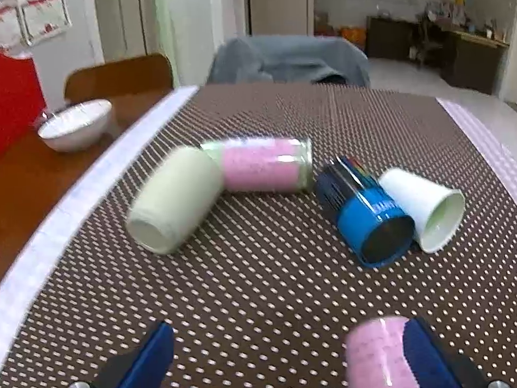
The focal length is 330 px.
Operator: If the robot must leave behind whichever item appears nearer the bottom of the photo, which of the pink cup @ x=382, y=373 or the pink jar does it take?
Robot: the pink jar
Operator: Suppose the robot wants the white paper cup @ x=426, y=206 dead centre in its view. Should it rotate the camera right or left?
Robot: right
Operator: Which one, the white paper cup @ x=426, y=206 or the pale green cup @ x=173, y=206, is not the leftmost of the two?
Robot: the white paper cup
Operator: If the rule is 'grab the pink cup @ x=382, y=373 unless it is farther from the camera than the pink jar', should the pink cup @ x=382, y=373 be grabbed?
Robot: yes
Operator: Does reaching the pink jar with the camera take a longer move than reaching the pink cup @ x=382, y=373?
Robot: yes
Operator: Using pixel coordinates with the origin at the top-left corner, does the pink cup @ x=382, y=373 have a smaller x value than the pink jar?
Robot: no
